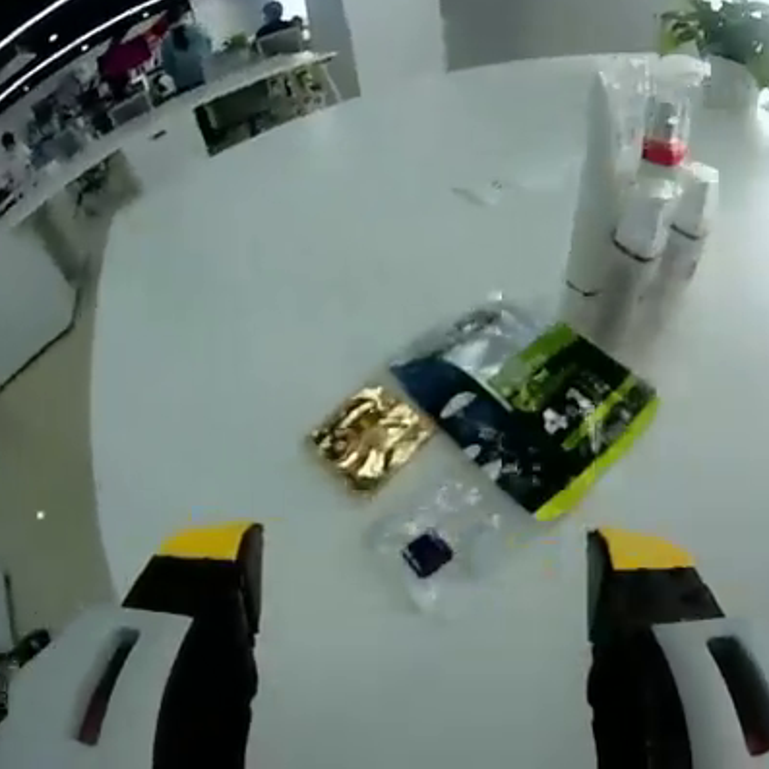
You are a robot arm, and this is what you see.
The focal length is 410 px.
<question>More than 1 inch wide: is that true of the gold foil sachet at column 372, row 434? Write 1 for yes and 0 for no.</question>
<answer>1</answer>
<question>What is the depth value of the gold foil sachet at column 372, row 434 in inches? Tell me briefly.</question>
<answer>The depth is 9.9 inches.</answer>
